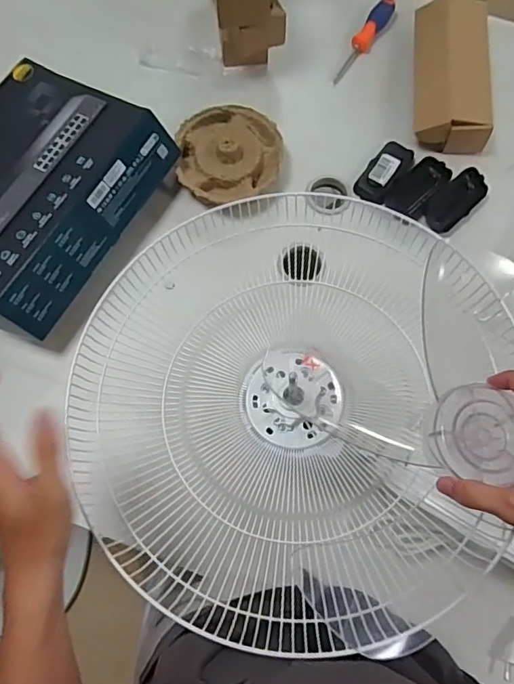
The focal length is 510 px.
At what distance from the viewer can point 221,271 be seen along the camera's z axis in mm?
753

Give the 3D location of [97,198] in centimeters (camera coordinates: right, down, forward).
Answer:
(-20.7, -18.6, 65.9)

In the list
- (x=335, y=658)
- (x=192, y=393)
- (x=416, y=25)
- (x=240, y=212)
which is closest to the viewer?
(x=335, y=658)

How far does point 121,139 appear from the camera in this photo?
660 mm

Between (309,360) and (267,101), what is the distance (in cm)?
48.6

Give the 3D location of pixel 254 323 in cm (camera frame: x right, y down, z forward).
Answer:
(-0.3, -2.1, 56.7)

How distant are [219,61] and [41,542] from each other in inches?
29.72

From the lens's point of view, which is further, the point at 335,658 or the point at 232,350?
the point at 232,350

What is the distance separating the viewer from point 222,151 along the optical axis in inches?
28.64

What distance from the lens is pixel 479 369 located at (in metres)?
0.523

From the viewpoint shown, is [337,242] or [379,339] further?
[337,242]

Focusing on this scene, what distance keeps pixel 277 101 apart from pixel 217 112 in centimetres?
11.4

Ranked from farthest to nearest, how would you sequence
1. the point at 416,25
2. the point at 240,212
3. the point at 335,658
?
the point at 416,25
the point at 240,212
the point at 335,658

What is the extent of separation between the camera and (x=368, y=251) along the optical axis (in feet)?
2.420

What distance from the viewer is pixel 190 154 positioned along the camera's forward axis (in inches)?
30.15

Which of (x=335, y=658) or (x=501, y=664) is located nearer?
(x=335, y=658)

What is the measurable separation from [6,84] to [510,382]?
751mm

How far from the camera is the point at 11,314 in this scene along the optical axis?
622mm

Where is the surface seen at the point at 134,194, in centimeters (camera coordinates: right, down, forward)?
(-16.8, -20.3, 69.9)

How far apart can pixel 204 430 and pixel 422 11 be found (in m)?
0.746

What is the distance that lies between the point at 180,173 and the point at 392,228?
12.38 inches

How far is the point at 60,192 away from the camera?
2.117 feet

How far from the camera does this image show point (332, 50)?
83.1cm
